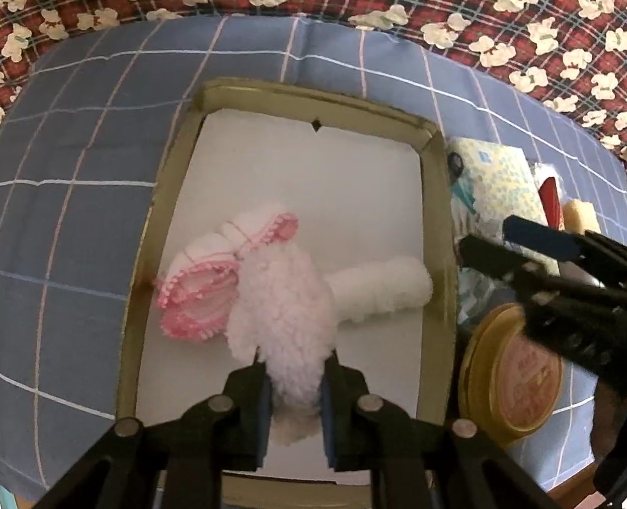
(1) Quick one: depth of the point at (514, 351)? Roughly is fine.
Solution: Approx. 0.18 meters.
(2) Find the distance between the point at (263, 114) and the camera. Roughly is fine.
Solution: Approx. 0.24 meters.
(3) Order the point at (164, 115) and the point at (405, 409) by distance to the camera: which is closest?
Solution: The point at (405, 409).
